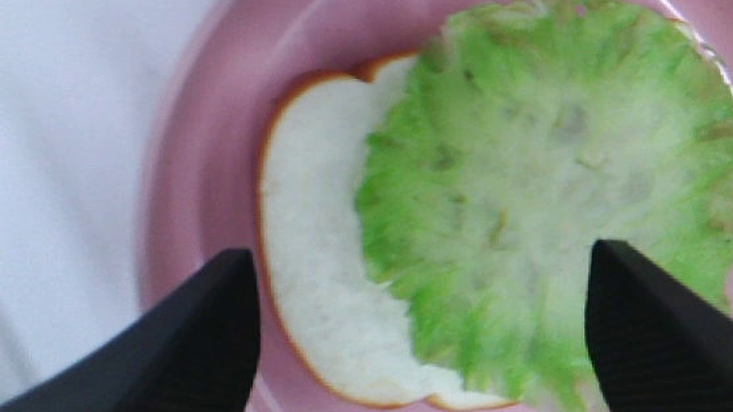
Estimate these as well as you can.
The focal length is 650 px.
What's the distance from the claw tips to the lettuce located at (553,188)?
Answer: 7.0cm
